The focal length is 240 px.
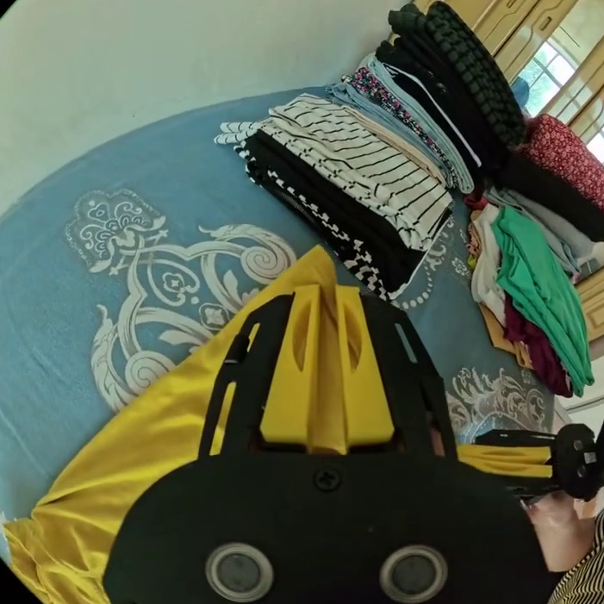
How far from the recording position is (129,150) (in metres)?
0.380

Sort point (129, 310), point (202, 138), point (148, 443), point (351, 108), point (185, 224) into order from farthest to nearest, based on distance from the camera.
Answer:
point (351, 108) > point (202, 138) > point (185, 224) > point (129, 310) > point (148, 443)

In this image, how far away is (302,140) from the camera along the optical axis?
39.5 cm

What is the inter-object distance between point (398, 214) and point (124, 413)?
461mm

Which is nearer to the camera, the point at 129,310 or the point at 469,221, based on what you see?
the point at 129,310

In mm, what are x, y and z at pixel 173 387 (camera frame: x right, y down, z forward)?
(-147, 96, 245)

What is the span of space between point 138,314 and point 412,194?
550mm

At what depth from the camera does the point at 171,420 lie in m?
0.231

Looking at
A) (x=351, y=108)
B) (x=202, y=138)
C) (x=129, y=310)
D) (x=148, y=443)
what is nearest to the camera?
(x=148, y=443)

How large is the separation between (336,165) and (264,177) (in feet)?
0.464

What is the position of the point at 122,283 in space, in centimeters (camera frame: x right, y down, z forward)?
(-24.8, -2.4, 28.4)

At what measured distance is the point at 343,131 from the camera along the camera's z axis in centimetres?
51.1

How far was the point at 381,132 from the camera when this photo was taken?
60.9 cm

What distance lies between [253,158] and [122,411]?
0.468 metres

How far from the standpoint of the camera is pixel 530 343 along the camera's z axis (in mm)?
422

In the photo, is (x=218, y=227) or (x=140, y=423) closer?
(x=140, y=423)

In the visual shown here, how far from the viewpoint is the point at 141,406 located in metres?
0.228

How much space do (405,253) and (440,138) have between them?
52.5cm

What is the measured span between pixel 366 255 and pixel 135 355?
0.382m

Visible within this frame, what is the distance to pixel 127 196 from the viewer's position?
337 mm

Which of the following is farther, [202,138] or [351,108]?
[351,108]

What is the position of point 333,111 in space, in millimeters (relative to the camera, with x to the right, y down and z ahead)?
(75, -535, 551)

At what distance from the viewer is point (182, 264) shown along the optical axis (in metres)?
0.325
